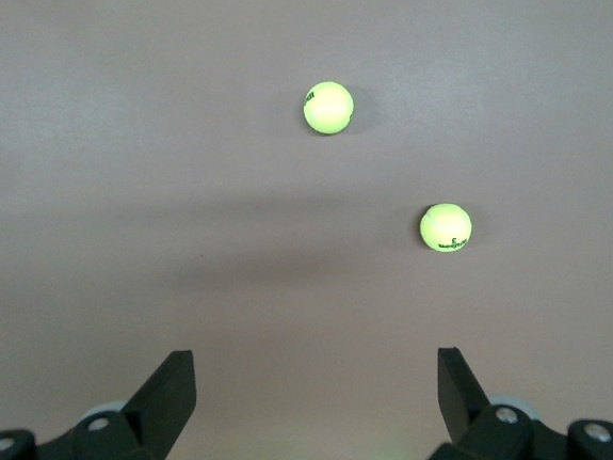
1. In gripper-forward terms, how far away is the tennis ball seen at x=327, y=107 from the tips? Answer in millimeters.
About 386 millimeters.
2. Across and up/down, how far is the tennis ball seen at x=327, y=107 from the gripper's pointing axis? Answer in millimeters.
6 millimeters to the left, then 142 millimeters up.
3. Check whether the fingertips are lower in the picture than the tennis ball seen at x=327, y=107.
Yes.
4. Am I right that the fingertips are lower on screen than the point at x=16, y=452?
No.
